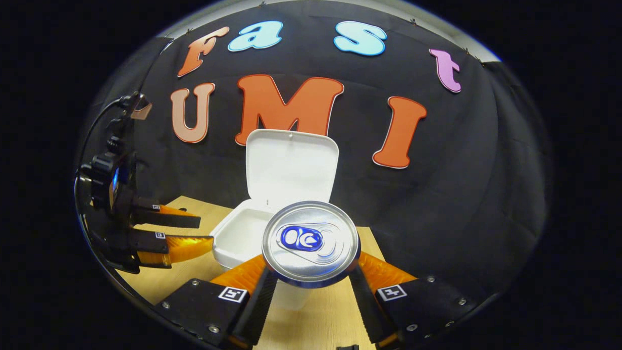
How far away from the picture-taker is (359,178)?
567 millimetres

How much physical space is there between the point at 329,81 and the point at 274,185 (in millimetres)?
386

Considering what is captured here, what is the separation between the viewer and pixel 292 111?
0.471 metres

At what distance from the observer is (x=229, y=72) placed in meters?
0.408

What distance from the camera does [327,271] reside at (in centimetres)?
8.8

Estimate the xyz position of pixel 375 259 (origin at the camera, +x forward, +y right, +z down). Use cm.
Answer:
(11.0, 5.4, 7.9)

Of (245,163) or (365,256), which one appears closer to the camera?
(365,256)

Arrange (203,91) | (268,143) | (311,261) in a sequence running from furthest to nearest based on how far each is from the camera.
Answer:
(203,91)
(268,143)
(311,261)

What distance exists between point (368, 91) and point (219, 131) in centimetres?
54.0

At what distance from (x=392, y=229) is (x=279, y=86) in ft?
2.574

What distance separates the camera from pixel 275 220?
0.110 meters

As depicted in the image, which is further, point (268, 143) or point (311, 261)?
point (268, 143)

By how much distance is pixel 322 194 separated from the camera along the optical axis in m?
0.320

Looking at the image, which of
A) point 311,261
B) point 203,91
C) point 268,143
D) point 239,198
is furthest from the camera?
point 239,198

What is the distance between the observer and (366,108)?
0.450 metres

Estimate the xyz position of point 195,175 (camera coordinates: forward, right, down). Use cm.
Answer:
(62.3, -54.4, -0.4)

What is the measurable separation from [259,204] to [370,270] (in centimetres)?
29.8

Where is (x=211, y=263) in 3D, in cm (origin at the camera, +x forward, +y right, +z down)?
(35.6, -30.7, 30.7)

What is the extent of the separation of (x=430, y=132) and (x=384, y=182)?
28.5 cm

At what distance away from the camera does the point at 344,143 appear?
1.678 feet

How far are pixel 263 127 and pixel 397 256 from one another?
84.5 cm

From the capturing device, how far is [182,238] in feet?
0.422

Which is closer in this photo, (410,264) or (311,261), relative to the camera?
(311,261)
